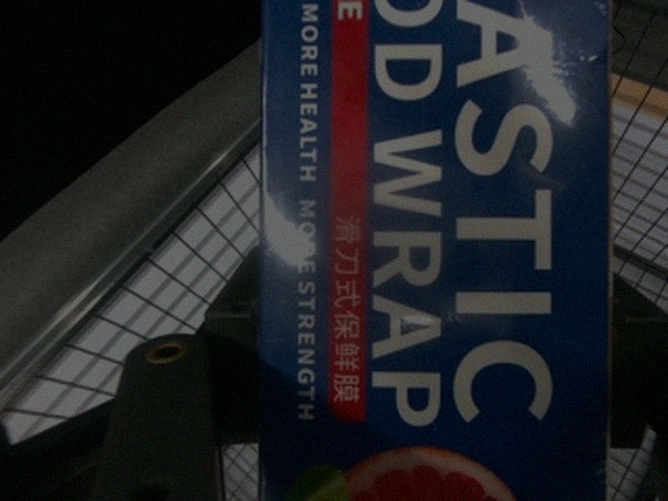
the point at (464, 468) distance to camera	63 mm
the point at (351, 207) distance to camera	64 mm
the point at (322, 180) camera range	65 mm
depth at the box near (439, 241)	61 mm
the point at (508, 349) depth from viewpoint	61 mm
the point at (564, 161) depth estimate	62 mm
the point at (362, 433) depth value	64 mm
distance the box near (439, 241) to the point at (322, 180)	19 mm
